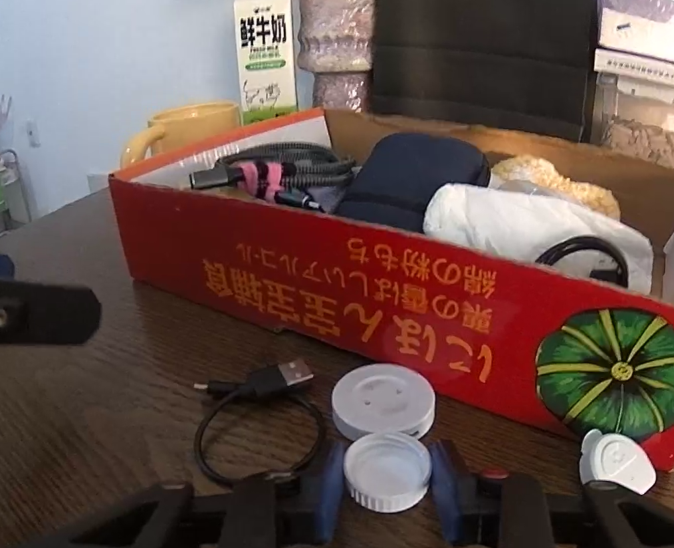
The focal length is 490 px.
the point at (314,503) z distance from camera (inches) = 3.5
nearer item, the point at (654,322) vs the point at (16,102) = point at (654,322)
the point at (554,378) camera distance (inches) = 6.4
deeper of the point at (607,205) and the point at (543,335) = point at (607,205)
